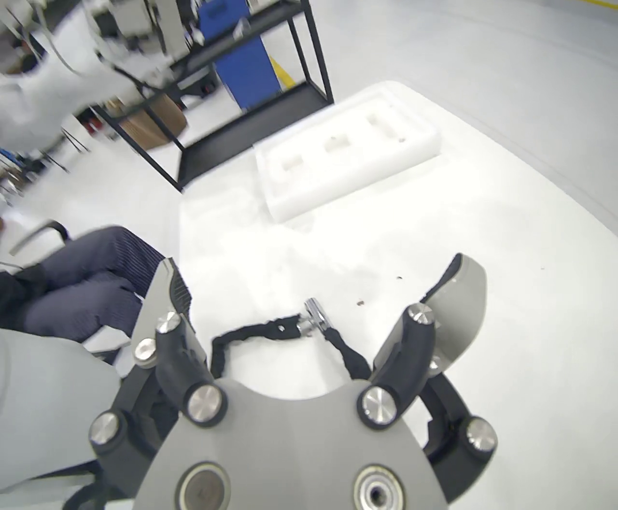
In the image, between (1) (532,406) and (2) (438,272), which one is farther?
(2) (438,272)

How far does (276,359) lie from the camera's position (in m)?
0.304

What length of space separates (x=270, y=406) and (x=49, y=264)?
1.003m

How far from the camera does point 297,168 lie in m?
0.428

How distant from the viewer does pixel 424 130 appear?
35.6 centimetres

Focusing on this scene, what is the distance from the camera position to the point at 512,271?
0.255m

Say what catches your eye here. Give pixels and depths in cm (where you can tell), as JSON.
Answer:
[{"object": "dark rack", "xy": [271, 105], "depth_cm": 107.9}, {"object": "foam tray", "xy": [346, 153], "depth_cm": 40.2}, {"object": "chain lock", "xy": [256, 334]}]

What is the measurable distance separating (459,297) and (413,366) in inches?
1.16

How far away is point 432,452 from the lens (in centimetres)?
6.5

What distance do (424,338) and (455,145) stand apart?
426 millimetres

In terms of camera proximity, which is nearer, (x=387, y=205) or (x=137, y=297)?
(x=387, y=205)

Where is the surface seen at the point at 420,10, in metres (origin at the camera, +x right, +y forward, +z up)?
(1.262, 2.134, 2.399)

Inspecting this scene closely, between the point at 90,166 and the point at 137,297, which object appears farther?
the point at 90,166

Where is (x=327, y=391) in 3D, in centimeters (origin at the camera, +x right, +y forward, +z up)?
(3.5, 26.5, -16.8)

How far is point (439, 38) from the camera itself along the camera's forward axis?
1.727 m

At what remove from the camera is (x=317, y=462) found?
49 mm

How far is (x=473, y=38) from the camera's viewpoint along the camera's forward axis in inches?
62.57

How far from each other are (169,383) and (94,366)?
0.444 meters
